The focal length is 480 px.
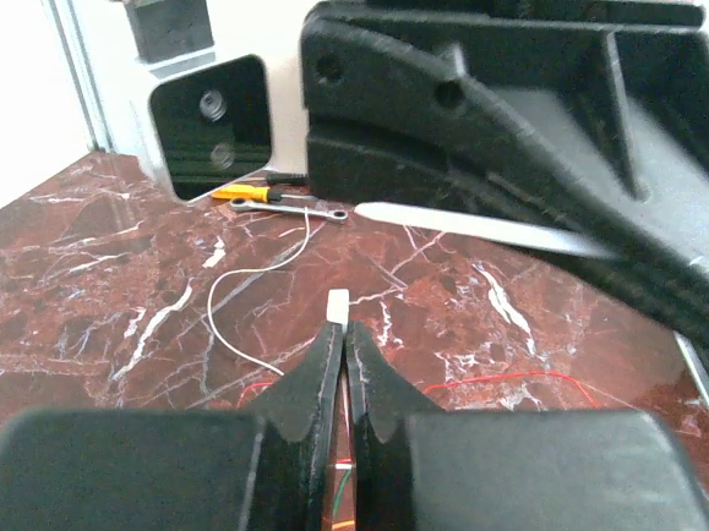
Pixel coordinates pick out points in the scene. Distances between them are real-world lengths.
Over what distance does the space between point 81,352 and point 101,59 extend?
47.1 cm

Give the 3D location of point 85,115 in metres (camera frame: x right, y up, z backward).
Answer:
(-0.392, 0.218, -0.686)

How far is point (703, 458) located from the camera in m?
0.310

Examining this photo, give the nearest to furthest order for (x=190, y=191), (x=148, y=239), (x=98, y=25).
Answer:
(x=190, y=191)
(x=148, y=239)
(x=98, y=25)

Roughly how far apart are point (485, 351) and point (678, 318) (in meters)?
0.298

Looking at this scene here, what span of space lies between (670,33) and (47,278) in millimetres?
487

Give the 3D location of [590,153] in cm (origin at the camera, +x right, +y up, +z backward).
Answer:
(5.3, 2.5, -10.8)

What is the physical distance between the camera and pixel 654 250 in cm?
9.0

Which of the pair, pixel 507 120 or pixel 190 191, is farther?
pixel 190 191

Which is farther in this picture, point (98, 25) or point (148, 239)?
point (98, 25)

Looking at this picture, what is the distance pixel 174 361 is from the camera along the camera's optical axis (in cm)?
36.1

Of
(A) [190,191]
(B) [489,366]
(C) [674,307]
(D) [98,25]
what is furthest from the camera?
(D) [98,25]

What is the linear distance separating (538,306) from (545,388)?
0.094 metres

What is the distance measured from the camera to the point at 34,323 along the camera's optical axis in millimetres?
388

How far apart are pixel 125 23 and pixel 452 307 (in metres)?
0.339

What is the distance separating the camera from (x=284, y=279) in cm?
44.5

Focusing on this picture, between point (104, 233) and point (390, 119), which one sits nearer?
point (390, 119)

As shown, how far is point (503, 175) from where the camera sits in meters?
0.109

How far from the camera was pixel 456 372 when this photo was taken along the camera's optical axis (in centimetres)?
36.2

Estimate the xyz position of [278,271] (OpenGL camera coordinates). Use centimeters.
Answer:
(-7.2, -0.5, -45.6)

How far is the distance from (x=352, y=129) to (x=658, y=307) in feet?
0.284

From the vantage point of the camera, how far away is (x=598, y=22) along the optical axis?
0.121 meters

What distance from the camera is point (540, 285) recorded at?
1.477 feet
